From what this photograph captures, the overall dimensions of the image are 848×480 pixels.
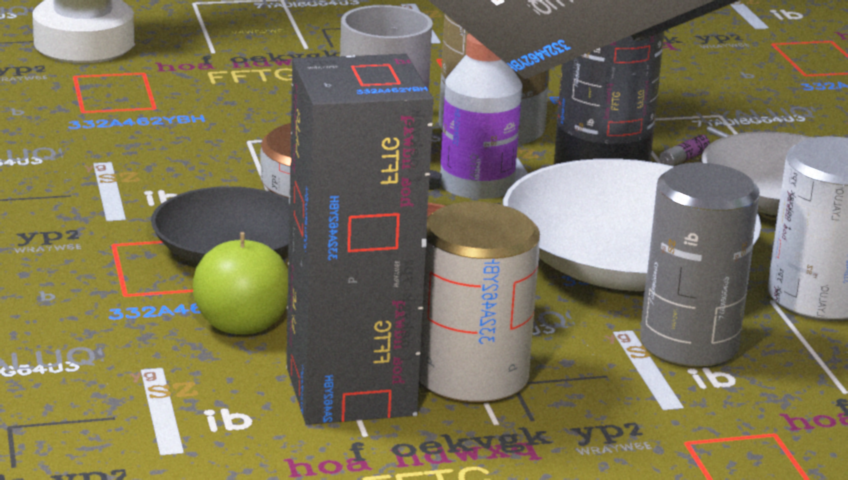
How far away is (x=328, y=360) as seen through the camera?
1.239m

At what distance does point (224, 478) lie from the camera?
120.0cm

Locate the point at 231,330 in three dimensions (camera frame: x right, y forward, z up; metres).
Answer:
(-0.126, 1.336, -0.059)

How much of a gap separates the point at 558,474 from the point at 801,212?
28.4 cm

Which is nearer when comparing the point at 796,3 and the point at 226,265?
the point at 226,265

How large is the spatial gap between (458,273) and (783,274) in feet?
0.917

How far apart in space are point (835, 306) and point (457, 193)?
1.029 feet

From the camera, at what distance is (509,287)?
4.106 feet

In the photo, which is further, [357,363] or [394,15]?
[394,15]

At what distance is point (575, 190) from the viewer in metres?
1.526

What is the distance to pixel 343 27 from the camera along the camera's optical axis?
157.5cm

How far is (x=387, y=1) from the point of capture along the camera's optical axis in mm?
1934

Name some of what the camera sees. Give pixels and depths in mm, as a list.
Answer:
- box (357, 235): 1205 mm

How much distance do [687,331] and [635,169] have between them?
0.239 meters

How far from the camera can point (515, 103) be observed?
153.5 cm

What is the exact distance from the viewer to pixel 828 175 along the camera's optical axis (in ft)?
4.464

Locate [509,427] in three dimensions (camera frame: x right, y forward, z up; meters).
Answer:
(0.053, 1.265, -0.116)
